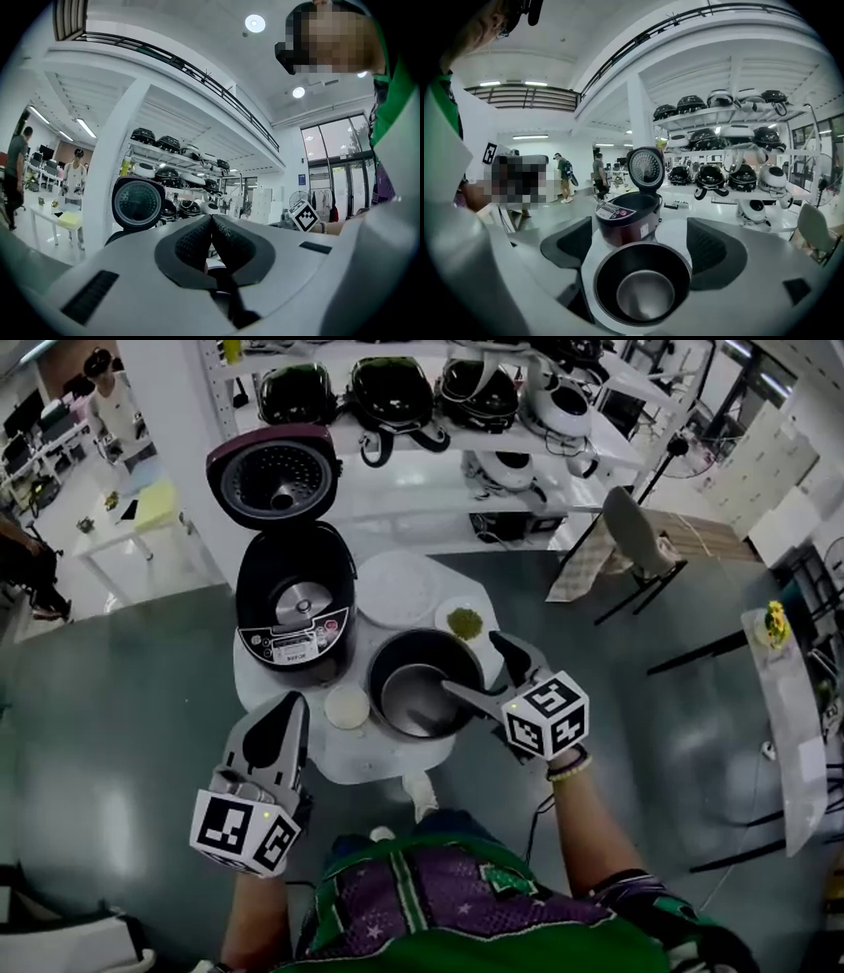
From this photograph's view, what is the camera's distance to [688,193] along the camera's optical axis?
1.050m

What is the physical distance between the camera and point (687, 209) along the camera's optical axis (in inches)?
44.23

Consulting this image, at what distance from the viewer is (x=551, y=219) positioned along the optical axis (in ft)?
5.626

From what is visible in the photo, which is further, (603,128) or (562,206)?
(603,128)

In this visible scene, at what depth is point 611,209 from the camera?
0.381 meters

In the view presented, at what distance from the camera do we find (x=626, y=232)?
0.339 metres

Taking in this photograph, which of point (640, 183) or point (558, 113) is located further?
point (558, 113)

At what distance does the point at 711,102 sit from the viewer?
2.530 feet

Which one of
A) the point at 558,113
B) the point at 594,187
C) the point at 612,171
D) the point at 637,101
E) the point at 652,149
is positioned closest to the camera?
the point at 652,149

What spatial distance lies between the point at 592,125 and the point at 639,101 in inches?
105.11

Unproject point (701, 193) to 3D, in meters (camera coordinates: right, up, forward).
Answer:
(0.660, -0.236, 0.898)

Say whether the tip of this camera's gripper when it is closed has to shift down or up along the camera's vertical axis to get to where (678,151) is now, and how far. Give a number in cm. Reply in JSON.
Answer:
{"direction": "up", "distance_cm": 26.3}

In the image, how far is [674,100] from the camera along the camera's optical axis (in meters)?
2.200

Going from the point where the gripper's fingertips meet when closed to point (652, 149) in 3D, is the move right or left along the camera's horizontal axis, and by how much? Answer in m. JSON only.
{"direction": "right", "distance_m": 0.096}

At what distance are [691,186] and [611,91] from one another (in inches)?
79.31

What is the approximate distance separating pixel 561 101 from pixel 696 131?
3807 mm

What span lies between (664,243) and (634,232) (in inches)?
7.44

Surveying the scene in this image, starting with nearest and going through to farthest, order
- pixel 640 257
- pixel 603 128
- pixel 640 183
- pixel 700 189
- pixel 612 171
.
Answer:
pixel 640 257, pixel 640 183, pixel 700 189, pixel 603 128, pixel 612 171

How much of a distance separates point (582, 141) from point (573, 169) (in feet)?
4.545

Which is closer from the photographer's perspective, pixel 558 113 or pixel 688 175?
pixel 688 175

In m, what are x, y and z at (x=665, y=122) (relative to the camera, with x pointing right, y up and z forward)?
(0.354, 0.582, 1.114)

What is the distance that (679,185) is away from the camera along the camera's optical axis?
1247 mm

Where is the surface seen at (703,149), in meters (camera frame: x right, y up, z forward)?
(0.680, 0.207, 0.894)

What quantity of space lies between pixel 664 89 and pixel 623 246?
2.603 meters

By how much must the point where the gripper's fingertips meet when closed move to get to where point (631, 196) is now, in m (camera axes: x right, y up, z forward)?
(-0.025, -0.117, 0.517)

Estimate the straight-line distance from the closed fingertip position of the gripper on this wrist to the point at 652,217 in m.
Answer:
0.361

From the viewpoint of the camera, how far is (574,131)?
327.6cm
